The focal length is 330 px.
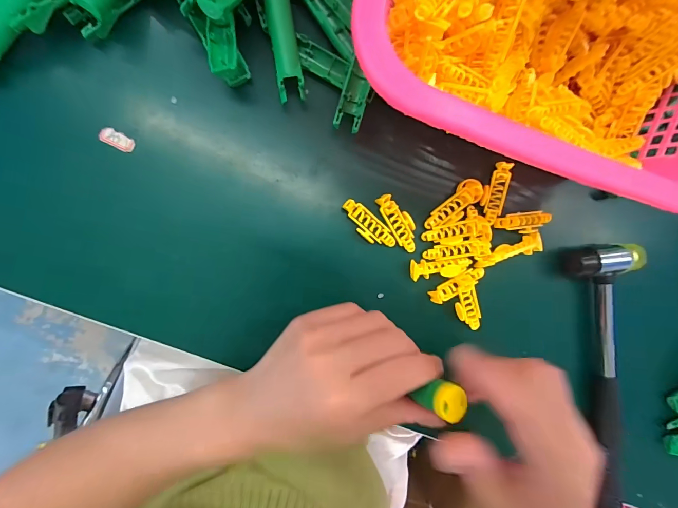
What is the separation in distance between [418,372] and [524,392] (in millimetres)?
53

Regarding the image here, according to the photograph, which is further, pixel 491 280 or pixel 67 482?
pixel 491 280

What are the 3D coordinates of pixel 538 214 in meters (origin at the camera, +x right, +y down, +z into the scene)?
(0.162, -0.032, 0.266)

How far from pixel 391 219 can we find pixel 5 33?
26.8 centimetres

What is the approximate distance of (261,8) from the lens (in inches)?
8.81

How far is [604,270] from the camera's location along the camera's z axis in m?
0.27

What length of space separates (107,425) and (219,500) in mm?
120

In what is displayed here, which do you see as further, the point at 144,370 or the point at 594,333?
the point at 144,370

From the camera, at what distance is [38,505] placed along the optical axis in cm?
20.1

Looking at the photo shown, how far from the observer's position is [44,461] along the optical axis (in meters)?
0.21

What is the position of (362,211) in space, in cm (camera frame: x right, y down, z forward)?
(1.8, -3.2, 24.5)

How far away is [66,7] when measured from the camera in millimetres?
205

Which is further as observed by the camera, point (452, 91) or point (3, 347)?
point (3, 347)

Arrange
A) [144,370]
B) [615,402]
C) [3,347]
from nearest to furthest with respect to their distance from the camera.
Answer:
[615,402] → [144,370] → [3,347]

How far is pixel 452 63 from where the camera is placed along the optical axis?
0.20 metres

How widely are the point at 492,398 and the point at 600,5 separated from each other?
267mm

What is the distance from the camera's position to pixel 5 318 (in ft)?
3.08

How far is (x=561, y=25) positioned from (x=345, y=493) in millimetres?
427

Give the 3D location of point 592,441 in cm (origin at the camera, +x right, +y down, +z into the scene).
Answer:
(13.5, 10.0, 17.4)

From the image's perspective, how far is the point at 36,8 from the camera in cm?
19.2

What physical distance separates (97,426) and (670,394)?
478 mm

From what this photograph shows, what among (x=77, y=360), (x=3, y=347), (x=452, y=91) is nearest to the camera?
(x=452, y=91)

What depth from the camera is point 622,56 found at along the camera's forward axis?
23.8cm
